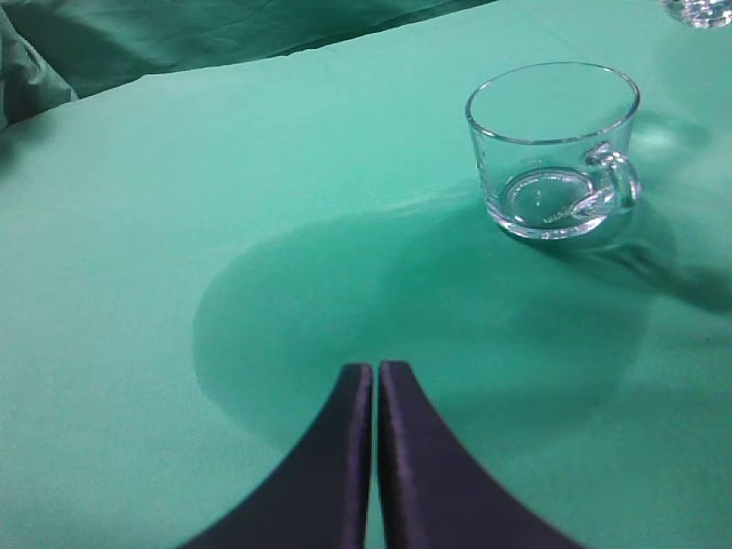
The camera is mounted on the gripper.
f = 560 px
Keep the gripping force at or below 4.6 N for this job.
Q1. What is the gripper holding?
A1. Nothing

Q2. Which is farther out, point [4, 98] or point [613, 289]?
A2. point [4, 98]

Q3. point [356, 122] vs point [621, 342], which is further away
A3. point [356, 122]

Q4. Using depth, how far is point [4, 98] from the mug at [551, 149]?
A4. ~56.3 centimeters

Q5. what depth is the mug at [551, 149] at
A5. ~28.9 centimeters

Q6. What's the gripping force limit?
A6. The gripping force limit is 4.6 N.

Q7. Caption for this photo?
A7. A clear glass cup with a handle sits on a green surface in front of a dark gripper.

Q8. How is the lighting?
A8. Bright, with soft shadows

